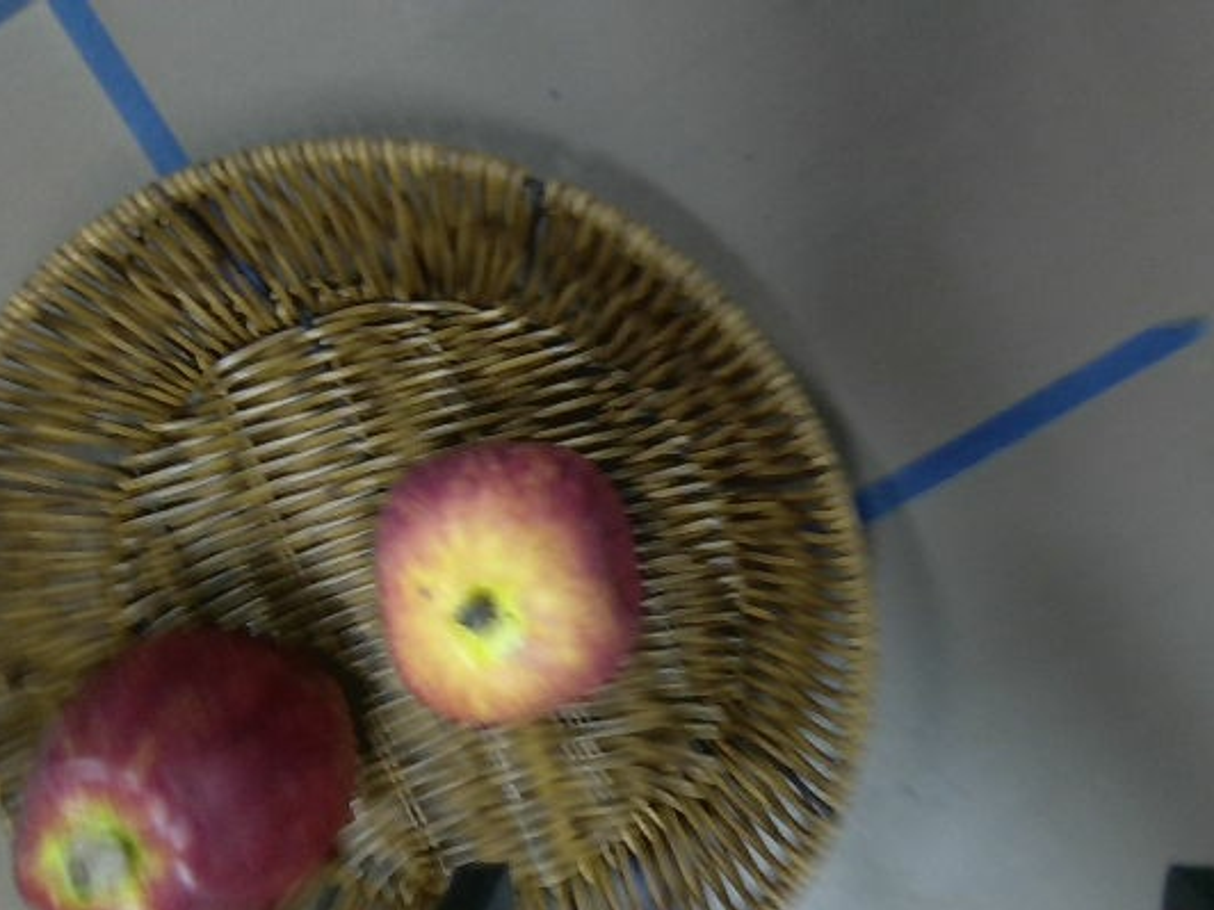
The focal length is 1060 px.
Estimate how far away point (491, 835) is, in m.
0.315
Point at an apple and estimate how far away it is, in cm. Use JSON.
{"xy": [505, 541], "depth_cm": 23.8}
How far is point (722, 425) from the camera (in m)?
0.283
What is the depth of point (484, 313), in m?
0.285
